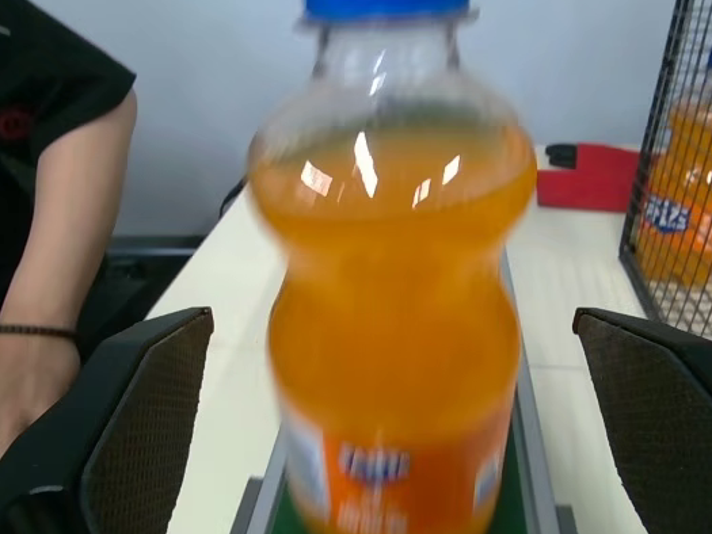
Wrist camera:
Report the point-to-point distance between the surface at (562, 168) and the surface at (657, 312). Tell me briefly. Roughly 24.2 cm.
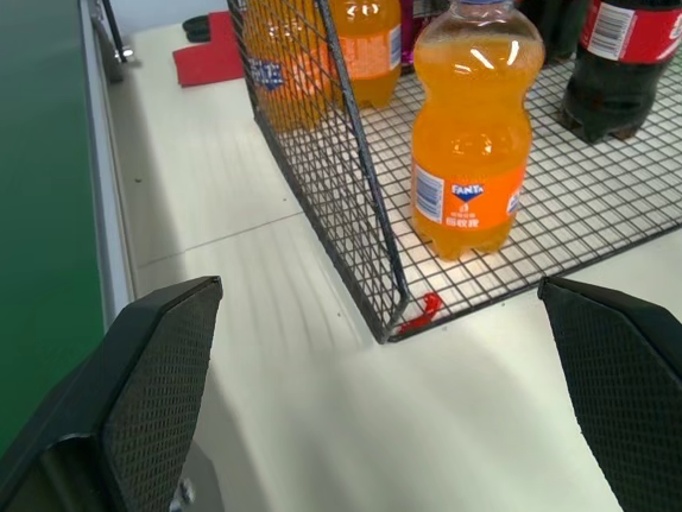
Report the point-to-point distance between the surface at (336, 279) and the surface at (113, 288). Tell me briefly. Roughly 13.1 cm.
